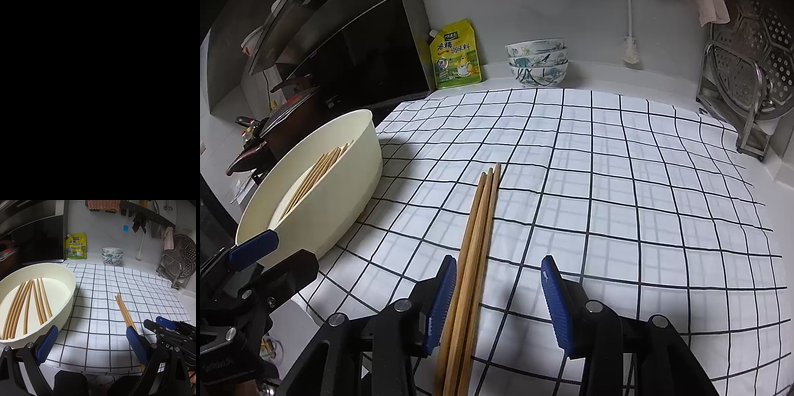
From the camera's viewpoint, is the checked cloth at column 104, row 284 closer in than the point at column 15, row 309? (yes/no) No
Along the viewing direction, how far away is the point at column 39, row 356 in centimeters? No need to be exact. 6 centimeters
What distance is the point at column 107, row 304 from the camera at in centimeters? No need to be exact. 27 centimeters
